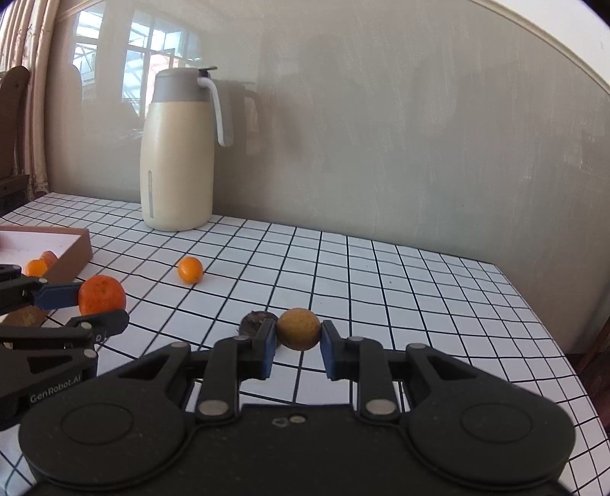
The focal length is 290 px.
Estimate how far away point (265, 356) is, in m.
0.095
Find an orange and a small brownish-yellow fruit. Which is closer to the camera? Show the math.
Orange: at (100, 293), depth ≈ 16.8 cm
Small brownish-yellow fruit: at (297, 326), depth ≈ 13.7 cm
Compare the depths: 13.7 < 16.8
Answer: small brownish-yellow fruit
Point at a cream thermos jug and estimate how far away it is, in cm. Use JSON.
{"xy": [176, 157], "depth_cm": 39.5}
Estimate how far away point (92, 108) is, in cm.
49.7
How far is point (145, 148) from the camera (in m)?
0.395
